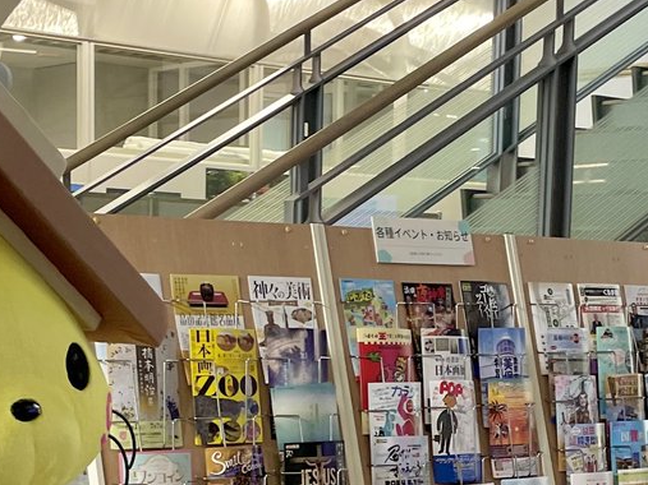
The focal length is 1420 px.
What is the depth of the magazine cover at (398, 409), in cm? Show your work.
Opposite edges: (395, 382), (395, 437)
Real span: about 13.7 cm
Apparent span = 437 - 382 = 55 px
Distance from the camera = focal length * real span / apparent span = 1420 * 13.7 / 55 = 353.7 cm
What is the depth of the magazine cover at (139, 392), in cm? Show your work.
Opposite edges: (170, 335), (170, 449)
Real span: about 25.4 cm
Apparent span = 449 - 335 = 114 px
Distance from the camera = focal length * real span / apparent span = 1420 * 25.4 / 114 = 316.4 cm
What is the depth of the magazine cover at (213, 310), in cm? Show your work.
Opposite edges: (194, 275), (194, 354)
Real span: about 18.3 cm
Apparent span = 354 - 275 = 79 px
Distance from the camera = focal length * real span / apparent span = 1420 * 18.3 / 79 = 328.9 cm
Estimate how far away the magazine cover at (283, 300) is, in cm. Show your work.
Opposite edges: (250, 303), (316, 303)
Real span: about 15.7 cm
Apparent span = 316 - 250 = 66 px
Distance from the camera = focal length * real span / apparent span = 1420 * 15.7 / 66 = 337.8 cm
